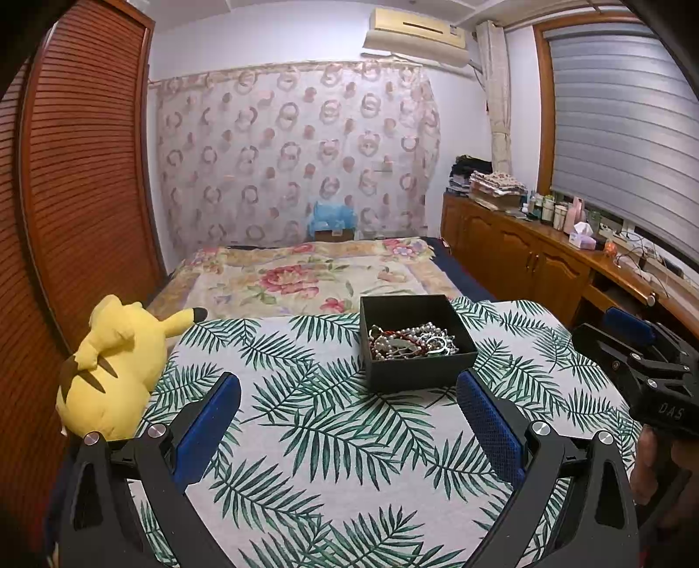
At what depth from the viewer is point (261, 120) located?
1.638 metres

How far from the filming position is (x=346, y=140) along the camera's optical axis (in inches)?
72.70

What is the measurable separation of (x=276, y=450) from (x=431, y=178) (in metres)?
2.346

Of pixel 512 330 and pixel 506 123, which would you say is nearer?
pixel 512 330

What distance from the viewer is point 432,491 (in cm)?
19.7

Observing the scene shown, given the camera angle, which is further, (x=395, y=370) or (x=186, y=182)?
(x=186, y=182)

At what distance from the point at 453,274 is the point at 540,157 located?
50.93 inches

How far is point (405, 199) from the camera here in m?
2.115

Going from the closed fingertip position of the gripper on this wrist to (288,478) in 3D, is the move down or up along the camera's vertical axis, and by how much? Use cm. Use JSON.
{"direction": "down", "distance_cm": 13.8}

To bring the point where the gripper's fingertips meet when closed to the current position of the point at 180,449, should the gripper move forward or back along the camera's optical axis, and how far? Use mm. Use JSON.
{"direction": "back", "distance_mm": 72}

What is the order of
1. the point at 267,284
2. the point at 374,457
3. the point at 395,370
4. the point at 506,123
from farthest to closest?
the point at 506,123 > the point at 267,284 > the point at 395,370 > the point at 374,457

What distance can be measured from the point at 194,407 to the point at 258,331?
33.2 cm

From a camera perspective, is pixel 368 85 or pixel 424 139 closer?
pixel 368 85

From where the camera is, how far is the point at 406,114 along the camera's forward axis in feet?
5.805

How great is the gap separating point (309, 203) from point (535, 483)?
2195 mm

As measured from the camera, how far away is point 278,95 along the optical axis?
1.562 m

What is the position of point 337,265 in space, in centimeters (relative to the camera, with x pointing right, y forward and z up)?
(-5.5, 130.2, 15.4)

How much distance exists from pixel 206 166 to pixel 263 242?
808 millimetres

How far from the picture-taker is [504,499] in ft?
0.570

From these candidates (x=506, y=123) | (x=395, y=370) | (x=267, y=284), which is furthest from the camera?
(x=506, y=123)

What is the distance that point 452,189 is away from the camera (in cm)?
208.9

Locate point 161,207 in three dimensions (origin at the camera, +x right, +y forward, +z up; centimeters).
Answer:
(-158.1, 177.3, 76.2)

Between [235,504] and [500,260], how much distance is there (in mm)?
1838

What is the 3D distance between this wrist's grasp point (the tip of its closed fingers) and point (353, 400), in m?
0.186

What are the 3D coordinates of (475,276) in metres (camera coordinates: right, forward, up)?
(0.961, 1.896, 0.162)

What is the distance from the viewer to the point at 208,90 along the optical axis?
1.398 meters

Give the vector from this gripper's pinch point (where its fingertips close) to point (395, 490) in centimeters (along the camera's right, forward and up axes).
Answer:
(4.3, 7.0, -14.5)
